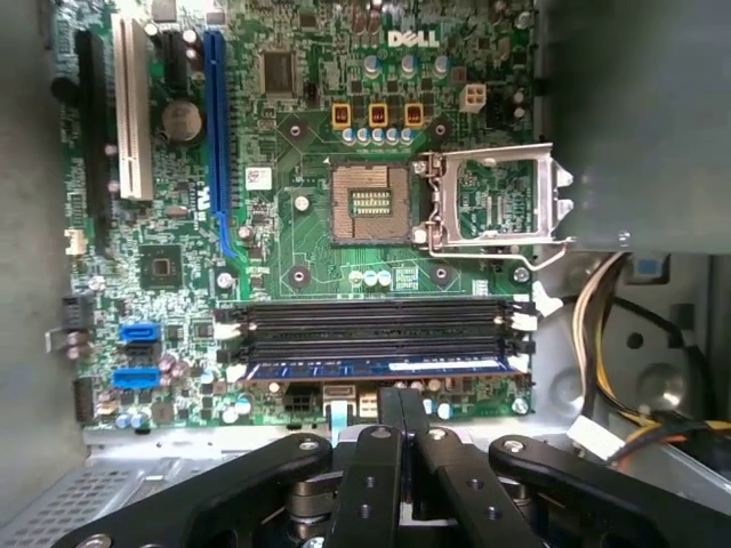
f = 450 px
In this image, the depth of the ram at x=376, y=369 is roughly 225mm.
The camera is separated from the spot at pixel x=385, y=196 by 234mm.
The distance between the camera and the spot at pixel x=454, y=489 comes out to 87mm.
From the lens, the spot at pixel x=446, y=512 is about 87mm away.
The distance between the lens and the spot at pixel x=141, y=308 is 236mm.
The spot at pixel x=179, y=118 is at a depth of 224mm.
